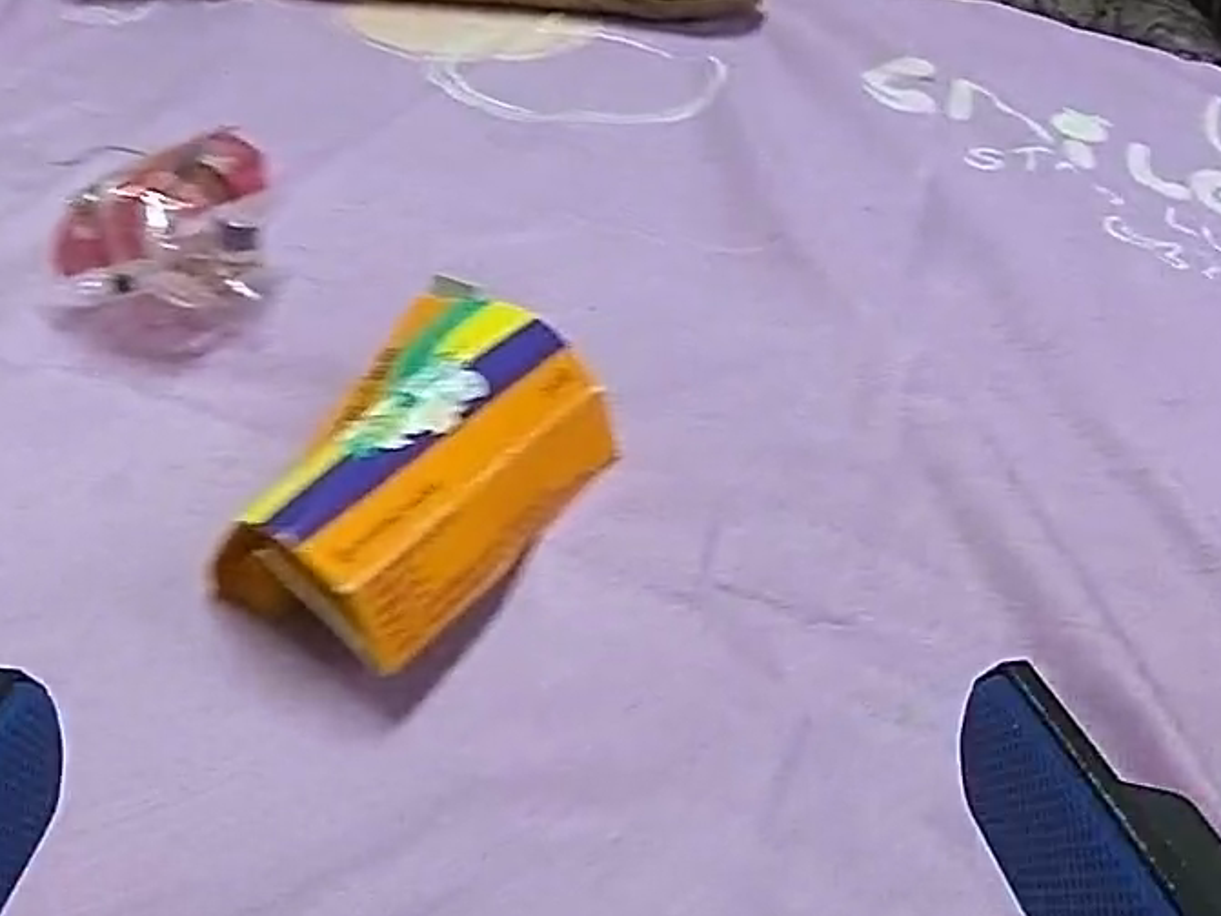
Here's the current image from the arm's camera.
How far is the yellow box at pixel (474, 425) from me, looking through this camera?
25.7 centimeters
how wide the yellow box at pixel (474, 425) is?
5.3 centimeters
